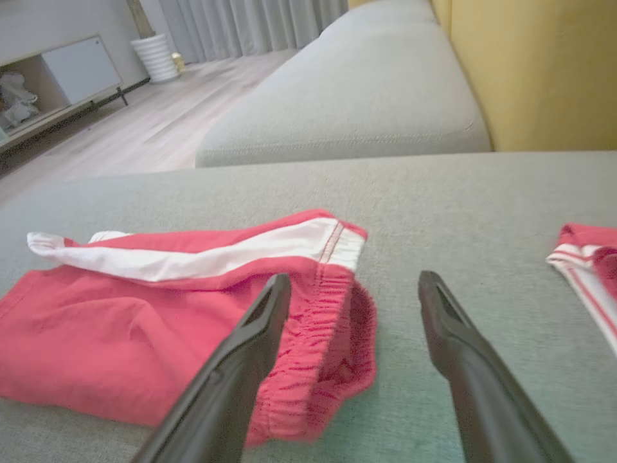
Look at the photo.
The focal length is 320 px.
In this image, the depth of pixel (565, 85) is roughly 37.0cm.
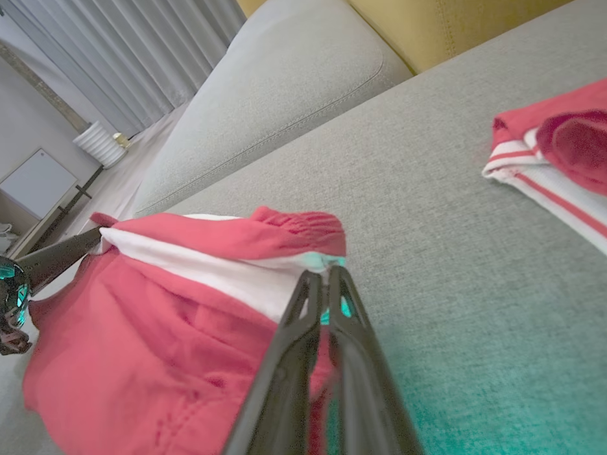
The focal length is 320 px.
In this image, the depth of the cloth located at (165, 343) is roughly 14.6cm.
